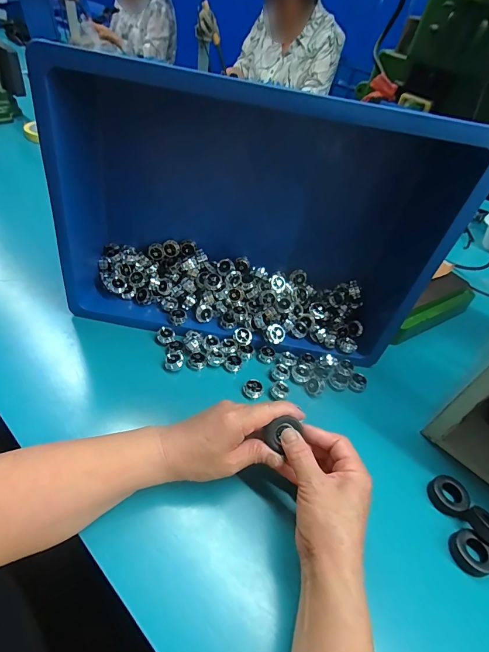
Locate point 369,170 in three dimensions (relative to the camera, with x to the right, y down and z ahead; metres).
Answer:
(0.163, -0.207, 0.477)

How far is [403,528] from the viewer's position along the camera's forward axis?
1.307ft

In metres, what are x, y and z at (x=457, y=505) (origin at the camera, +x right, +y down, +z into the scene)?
(0.227, 0.193, 0.400)

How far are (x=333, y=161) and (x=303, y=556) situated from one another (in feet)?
1.499

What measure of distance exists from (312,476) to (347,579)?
7.3 centimetres

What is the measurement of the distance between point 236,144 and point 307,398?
38.1 cm

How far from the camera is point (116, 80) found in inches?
12.63

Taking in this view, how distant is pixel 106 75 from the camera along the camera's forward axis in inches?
12.57

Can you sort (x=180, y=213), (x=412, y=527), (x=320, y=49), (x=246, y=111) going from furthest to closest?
1. (x=320, y=49)
2. (x=180, y=213)
3. (x=246, y=111)
4. (x=412, y=527)

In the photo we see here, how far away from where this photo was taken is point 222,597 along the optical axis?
29.5cm

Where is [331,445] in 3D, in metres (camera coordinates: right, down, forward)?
(0.082, 0.115, 0.347)

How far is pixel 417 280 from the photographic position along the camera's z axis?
1.470ft

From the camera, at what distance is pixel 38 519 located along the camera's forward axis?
268 millimetres

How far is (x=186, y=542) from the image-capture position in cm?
31.7

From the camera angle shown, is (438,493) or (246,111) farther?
(246,111)

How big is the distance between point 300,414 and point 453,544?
204 millimetres

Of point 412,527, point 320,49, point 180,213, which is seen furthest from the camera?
point 320,49

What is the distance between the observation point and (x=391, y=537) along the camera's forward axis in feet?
1.289

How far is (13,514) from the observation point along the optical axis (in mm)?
259

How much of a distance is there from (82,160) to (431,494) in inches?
22.45

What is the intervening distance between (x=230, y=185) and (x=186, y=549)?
0.499 metres

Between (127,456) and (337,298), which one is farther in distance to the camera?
(337,298)
